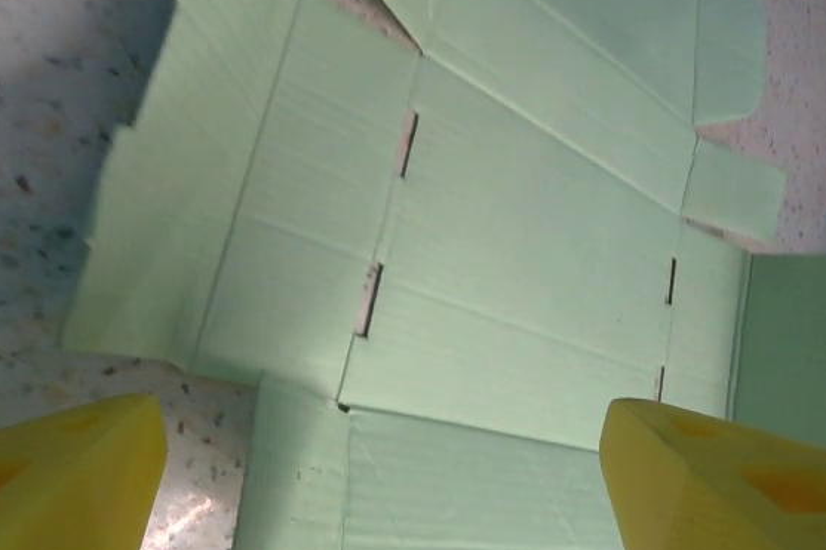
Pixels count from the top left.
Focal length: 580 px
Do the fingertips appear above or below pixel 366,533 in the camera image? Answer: Above
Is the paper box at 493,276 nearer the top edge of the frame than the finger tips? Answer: Yes
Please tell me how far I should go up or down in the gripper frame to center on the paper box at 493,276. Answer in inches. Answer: Down: 1.0 inches
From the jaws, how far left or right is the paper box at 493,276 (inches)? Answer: Right: 1.3 inches
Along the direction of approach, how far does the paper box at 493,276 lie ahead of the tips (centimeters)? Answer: Approx. 8.4 centimeters
